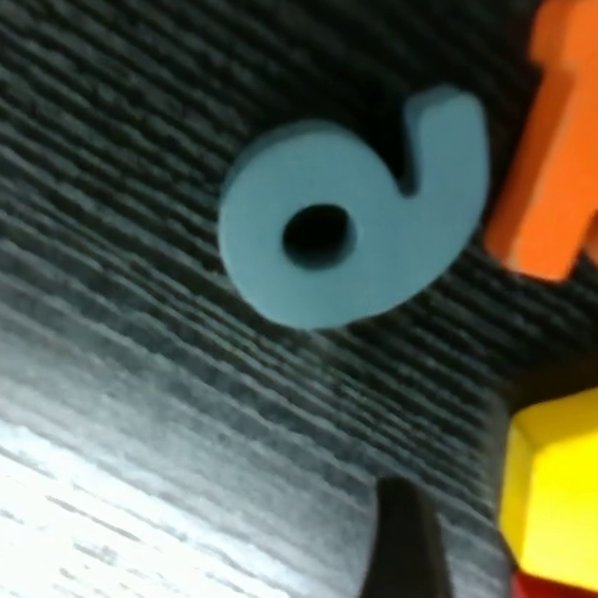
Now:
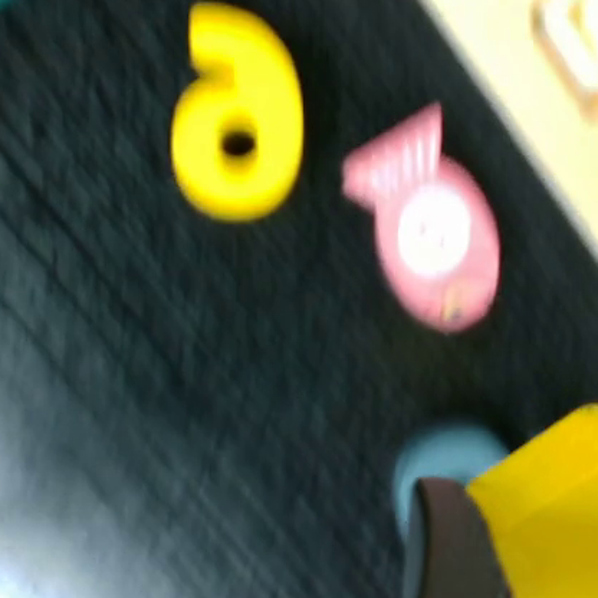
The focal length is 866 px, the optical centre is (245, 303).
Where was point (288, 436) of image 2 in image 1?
[47, 238]
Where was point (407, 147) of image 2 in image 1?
out of view
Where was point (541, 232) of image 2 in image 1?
out of view
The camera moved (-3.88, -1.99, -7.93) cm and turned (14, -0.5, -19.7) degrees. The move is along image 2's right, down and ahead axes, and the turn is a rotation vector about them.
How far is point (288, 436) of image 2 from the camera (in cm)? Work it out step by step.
Same point in image 1: (47, 238)
Lens distortion: small
With the camera's turn undone = (47, 238) rotated by (-14, 0.5, 19.7) degrees = (52, 385)
Parallax in x = 52 - 288 = -236 px
Pixels from centre = 52 - 245 = -193 px
Depth = (focal length * move right - pixels from centre * move ahead) / parallax = (866 * (-3.88) - (-193) * (-7.93)) / (-236) = (-3360.08 - 1530.49) / (-236) = -4890.57 / (-236) = 20.7 cm
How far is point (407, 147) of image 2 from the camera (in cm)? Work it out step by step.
Same point in image 1: out of view, so can't triangulate
Estimated depth: about 18.6 cm
